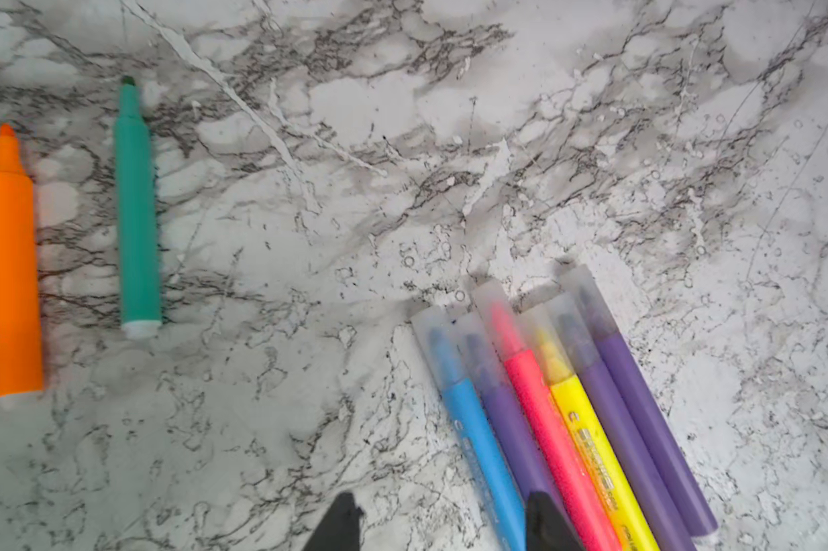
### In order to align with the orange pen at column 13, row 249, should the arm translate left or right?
left

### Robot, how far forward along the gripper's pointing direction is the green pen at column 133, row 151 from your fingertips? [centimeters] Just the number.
14.7

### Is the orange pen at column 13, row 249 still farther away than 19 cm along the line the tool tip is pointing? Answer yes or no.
no

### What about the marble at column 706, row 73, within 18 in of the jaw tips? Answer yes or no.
yes

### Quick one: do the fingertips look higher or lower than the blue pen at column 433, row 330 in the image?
lower

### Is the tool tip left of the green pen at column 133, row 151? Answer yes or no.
no

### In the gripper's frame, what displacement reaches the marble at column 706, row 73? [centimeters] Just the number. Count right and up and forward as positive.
[16.7, 5.8, 23.5]

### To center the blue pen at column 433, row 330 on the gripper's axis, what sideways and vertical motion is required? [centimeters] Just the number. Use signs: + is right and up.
[-0.2, -3.7]

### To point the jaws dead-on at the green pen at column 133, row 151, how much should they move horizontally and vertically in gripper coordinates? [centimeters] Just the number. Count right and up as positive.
[-14.3, 3.5]

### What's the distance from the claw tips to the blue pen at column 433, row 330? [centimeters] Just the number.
12.0

